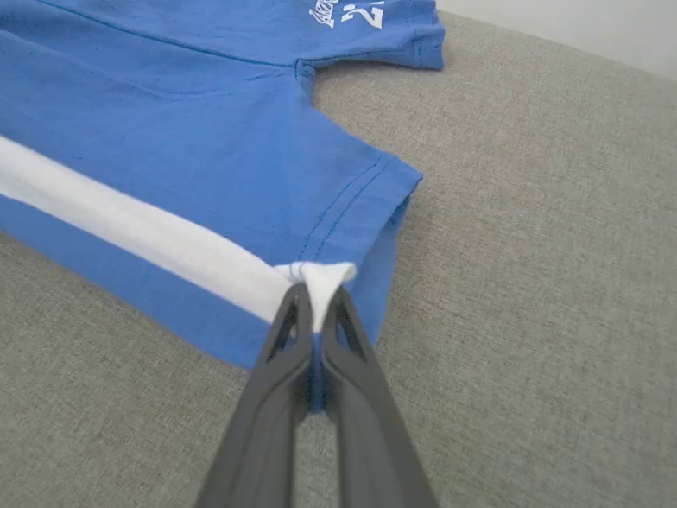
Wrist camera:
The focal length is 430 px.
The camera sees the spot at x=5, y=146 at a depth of seven inches.
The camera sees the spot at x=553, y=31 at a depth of sixteen inches.
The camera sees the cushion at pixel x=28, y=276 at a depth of seven inches.
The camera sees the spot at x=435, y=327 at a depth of six inches.
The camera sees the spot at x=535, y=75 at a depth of ten inches.
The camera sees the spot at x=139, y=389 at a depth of six inches.
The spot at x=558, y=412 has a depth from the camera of six inches.
